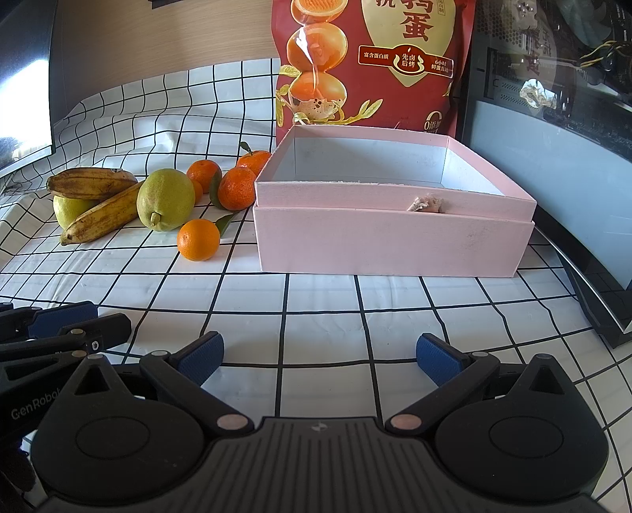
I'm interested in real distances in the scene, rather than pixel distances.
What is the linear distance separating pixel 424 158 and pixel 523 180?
131 millimetres

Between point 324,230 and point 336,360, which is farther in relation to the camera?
point 324,230

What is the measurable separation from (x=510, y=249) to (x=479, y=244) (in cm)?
2.9

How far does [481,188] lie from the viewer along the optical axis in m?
0.249

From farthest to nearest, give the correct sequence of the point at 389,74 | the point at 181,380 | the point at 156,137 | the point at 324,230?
the point at 156,137
the point at 389,74
the point at 324,230
the point at 181,380

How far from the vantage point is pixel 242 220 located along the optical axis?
0.881 ft

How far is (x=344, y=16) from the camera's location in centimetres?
25.7

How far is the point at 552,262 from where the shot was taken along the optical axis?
21.9cm

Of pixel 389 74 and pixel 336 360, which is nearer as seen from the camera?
pixel 336 360

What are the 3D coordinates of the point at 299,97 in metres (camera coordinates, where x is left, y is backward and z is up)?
(0.027, -0.339, 0.220)

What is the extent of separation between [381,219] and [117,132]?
0.468 meters

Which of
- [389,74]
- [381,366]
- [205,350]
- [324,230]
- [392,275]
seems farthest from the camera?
[389,74]

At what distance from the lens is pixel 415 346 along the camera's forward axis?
0.508 ft

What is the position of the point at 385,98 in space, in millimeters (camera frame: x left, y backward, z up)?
(-78, -306, 201)

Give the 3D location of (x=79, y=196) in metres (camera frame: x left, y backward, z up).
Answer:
(0.239, -0.217, 0.070)

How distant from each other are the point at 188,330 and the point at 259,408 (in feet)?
0.227

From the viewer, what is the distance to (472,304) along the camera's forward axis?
7.08 inches

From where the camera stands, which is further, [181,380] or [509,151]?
[509,151]

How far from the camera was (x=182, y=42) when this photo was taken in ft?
1.113

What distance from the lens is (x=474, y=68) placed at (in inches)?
12.03

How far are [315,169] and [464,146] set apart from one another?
0.587 feet

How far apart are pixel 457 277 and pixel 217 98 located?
0.437 m

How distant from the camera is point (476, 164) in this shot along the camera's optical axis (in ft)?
0.844
